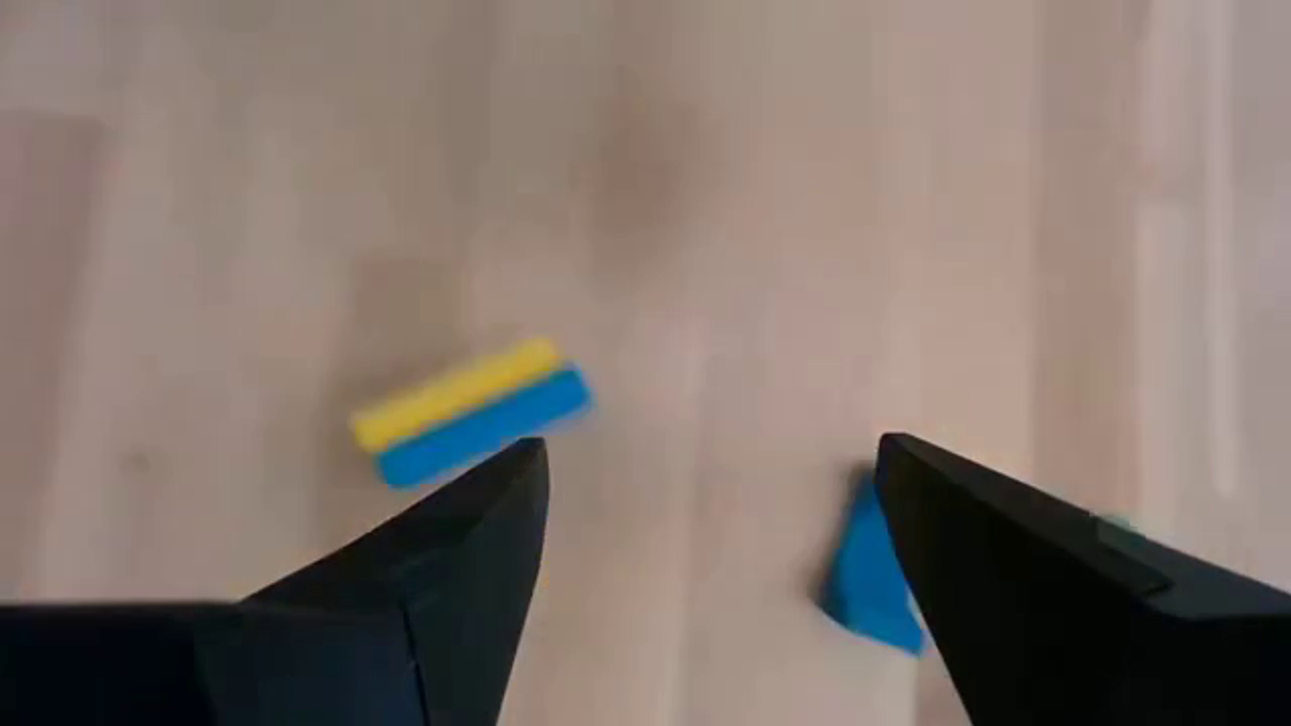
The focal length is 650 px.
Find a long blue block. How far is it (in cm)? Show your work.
Location: (477, 434)
Endpoints: (382, 477), (584, 385)
Span in the image = √((584 − 382)² + (477 − 385)²) = 222 px
True span ≈ 7.6 cm
Depth = focal length × true span / span in the image = 650 × 7.6 / 222 = 22.3 cm
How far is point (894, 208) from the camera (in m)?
0.28
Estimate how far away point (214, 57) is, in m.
0.26
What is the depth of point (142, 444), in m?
0.24
